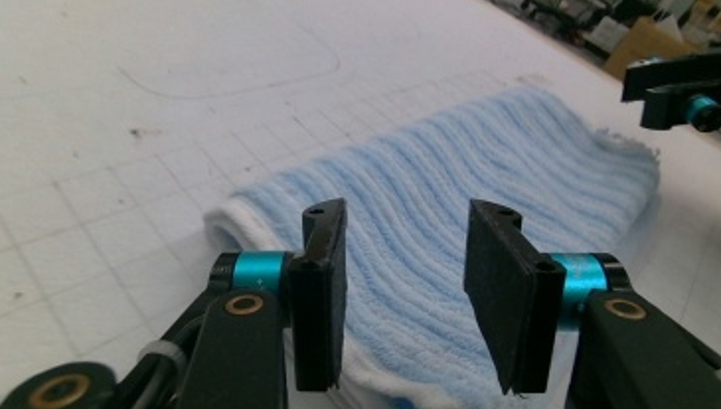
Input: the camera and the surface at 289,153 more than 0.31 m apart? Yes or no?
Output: no
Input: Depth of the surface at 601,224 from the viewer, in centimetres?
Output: 23.8 cm
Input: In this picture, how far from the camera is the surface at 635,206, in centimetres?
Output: 26.1 cm
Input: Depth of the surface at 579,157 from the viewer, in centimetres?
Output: 28.1 cm
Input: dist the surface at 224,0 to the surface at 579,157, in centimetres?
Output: 27.8 cm
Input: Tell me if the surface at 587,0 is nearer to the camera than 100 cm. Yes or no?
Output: no
